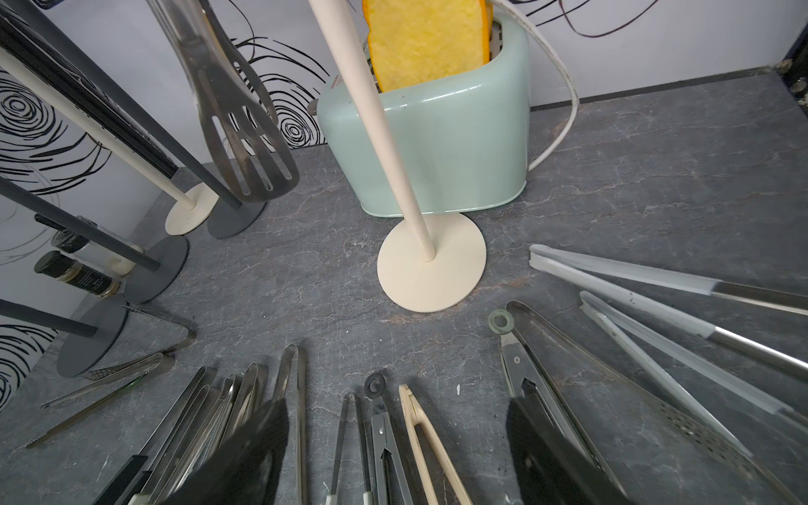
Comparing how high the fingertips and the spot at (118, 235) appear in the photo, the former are lower.
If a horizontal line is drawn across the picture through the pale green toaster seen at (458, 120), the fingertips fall below it.
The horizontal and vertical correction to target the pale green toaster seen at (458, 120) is 2.2 inches to the right and 2.9 inches up.
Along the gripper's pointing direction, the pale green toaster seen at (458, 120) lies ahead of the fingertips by 8.9 inches.
